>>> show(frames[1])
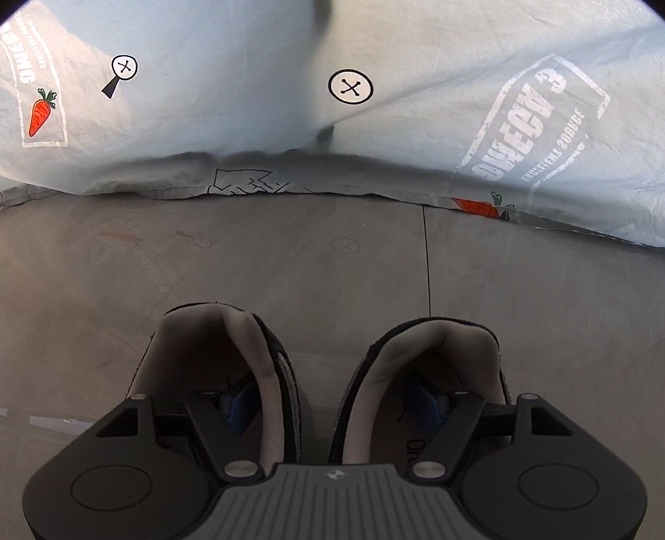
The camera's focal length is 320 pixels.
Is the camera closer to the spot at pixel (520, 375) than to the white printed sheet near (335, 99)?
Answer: yes
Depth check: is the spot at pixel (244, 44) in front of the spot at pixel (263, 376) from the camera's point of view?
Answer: no
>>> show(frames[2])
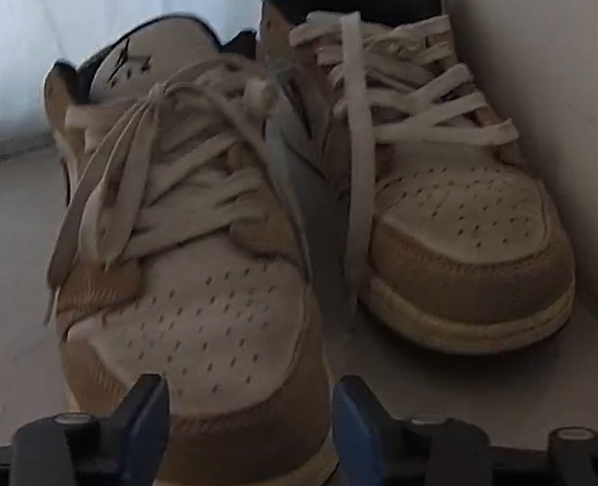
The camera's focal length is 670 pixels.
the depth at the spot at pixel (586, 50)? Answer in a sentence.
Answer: As far as I can tell, the spot at pixel (586, 50) is 257 mm from the camera.
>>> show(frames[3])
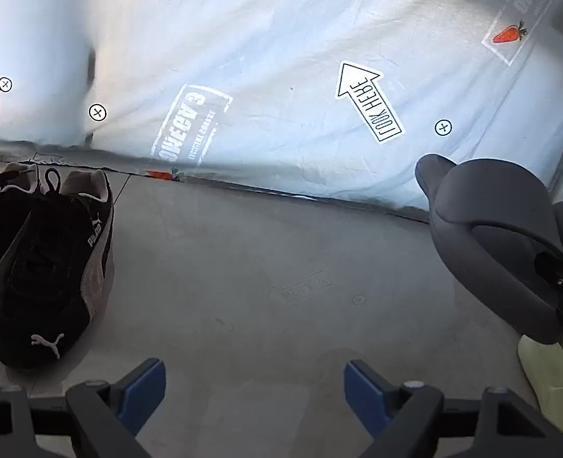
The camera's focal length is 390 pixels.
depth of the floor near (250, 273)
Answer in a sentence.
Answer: Along the camera's viewing axis, the floor near (250, 273) is 468 mm out.
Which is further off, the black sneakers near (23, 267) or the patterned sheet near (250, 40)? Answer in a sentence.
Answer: Of the two, the black sneakers near (23, 267) and the patterned sheet near (250, 40), the farther is the patterned sheet.
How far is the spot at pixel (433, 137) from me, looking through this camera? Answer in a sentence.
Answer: Looking through the camera, the spot at pixel (433, 137) is about 587 mm away.
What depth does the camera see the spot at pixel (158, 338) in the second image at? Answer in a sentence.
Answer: The distance between the lens and the spot at pixel (158, 338) in the second image is 189 mm.
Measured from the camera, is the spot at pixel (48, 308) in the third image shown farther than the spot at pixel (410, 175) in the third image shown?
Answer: no
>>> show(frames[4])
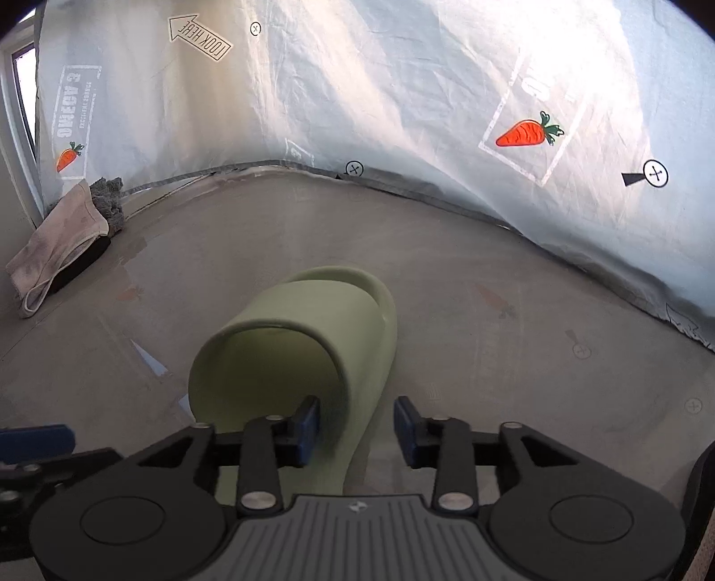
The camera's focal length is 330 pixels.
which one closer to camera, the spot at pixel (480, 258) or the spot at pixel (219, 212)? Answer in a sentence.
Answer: Of the two, the spot at pixel (480, 258) and the spot at pixel (219, 212), the one nearest the camera is the spot at pixel (480, 258).
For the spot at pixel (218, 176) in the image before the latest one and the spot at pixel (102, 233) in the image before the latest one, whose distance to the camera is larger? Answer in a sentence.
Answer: Of the spot at pixel (218, 176) in the image before the latest one and the spot at pixel (102, 233) in the image before the latest one, the one sitting further away is the spot at pixel (218, 176) in the image before the latest one.
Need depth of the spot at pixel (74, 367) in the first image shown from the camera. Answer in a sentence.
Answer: The distance from the camera to the spot at pixel (74, 367) in the first image shown is 181 mm.
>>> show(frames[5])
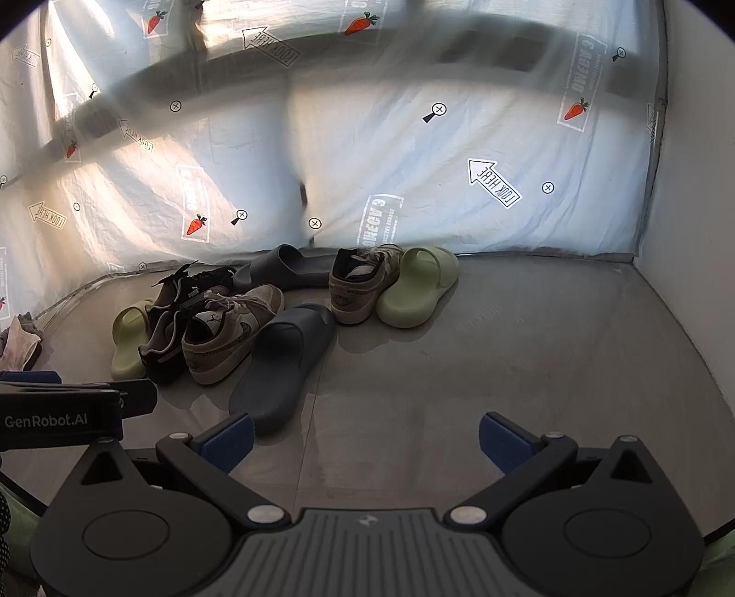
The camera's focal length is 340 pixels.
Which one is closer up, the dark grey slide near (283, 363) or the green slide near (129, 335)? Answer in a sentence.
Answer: For the dark grey slide near (283, 363) versus the green slide near (129, 335), closer to the camera is the dark grey slide.
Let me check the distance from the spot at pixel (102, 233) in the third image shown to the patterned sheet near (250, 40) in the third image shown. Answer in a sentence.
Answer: The actual distance between the spot at pixel (102, 233) in the third image shown and the patterned sheet near (250, 40) in the third image shown is close to 334 mm.
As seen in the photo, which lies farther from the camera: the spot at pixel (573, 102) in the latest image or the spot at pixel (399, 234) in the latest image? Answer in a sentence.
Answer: For the spot at pixel (573, 102) in the latest image versus the spot at pixel (399, 234) in the latest image, the deeper object is the spot at pixel (399, 234) in the latest image.
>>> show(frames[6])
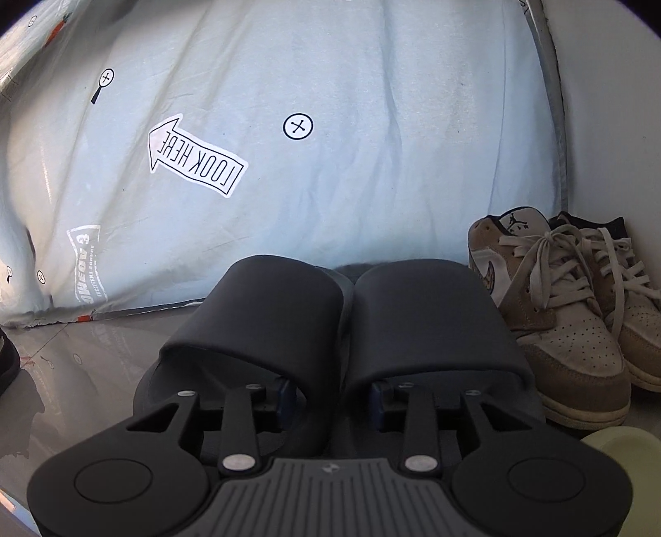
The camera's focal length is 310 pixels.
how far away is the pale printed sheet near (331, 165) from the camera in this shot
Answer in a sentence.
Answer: The camera's distance to the pale printed sheet near (331, 165) comes out to 308 mm.
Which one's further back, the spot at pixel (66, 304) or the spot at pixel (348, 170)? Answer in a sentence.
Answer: Looking at the spot at pixel (66, 304) and the spot at pixel (348, 170), the one further back is the spot at pixel (66, 304).
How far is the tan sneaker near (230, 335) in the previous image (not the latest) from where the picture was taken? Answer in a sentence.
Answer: The camera's distance to the tan sneaker near (230, 335) in the previous image (not the latest) comes out to 532 mm.
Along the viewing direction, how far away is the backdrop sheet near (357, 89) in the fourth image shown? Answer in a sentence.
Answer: Seen from the camera, the backdrop sheet near (357, 89) in the fourth image shown lies at a depth of 361 mm.
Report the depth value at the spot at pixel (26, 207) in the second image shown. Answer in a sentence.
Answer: The spot at pixel (26, 207) in the second image shown sits 360 mm from the camera.
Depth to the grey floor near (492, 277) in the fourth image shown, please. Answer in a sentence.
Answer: Measured from the camera, the grey floor near (492, 277) in the fourth image shown is 295 mm away.
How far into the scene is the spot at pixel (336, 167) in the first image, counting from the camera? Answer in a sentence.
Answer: The distance between the lens and the spot at pixel (336, 167) in the first image is 265 mm.
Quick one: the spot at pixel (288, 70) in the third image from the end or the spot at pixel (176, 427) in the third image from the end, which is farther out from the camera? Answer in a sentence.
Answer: From the camera's viewpoint, the farther of the spot at pixel (176, 427) in the third image from the end and the spot at pixel (288, 70) in the third image from the end is the spot at pixel (288, 70) in the third image from the end.
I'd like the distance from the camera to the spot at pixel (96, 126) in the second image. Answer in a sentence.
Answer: The z-distance from the camera to the spot at pixel (96, 126) in the second image is 226 mm.
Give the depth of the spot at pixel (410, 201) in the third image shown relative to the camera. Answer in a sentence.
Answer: Seen from the camera, the spot at pixel (410, 201) in the third image shown lies at a depth of 684 mm.
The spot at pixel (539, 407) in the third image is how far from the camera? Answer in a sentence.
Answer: From the lens, the spot at pixel (539, 407) in the third image is about 398 mm away.
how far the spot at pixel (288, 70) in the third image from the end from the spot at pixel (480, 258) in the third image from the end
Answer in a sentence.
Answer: In the real scene, the spot at pixel (288, 70) in the third image from the end and the spot at pixel (480, 258) in the third image from the end are separated by 416 mm, point to point.
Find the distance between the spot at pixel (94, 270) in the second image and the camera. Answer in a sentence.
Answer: The spot at pixel (94, 270) in the second image is at a depth of 206 mm.
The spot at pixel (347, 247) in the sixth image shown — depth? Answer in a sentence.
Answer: The spot at pixel (347, 247) in the sixth image shown is at a depth of 364 mm.
